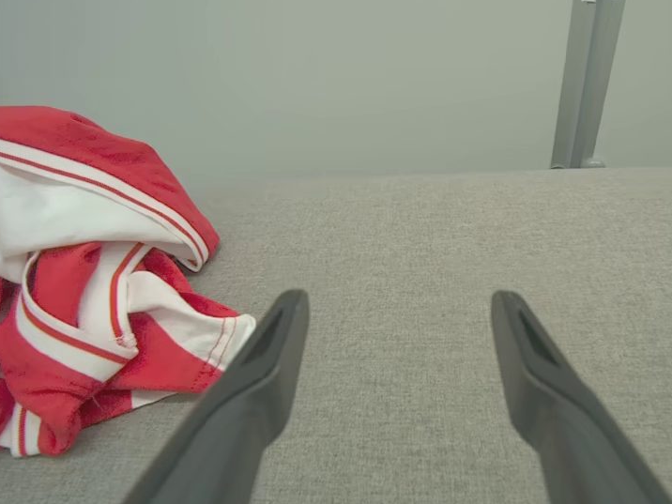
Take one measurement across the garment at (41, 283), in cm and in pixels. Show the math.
Actual span ≈ 17.6 cm
Edges: (32, 455), (52, 108)
Span in the image = √((52 - 32)² + (455 - 108)²) = 348 px
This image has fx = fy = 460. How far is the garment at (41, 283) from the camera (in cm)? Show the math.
Depth = focal length · actual span / span in the image = 460 · 17.6 / 348 = 23.3 cm
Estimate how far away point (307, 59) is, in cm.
59.9
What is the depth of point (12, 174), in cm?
21.9
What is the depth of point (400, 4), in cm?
56.3
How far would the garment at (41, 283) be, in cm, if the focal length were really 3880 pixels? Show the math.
Depth = focal length · actual span / span in the image = 3880 · 17.6 / 348 = 196.2 cm
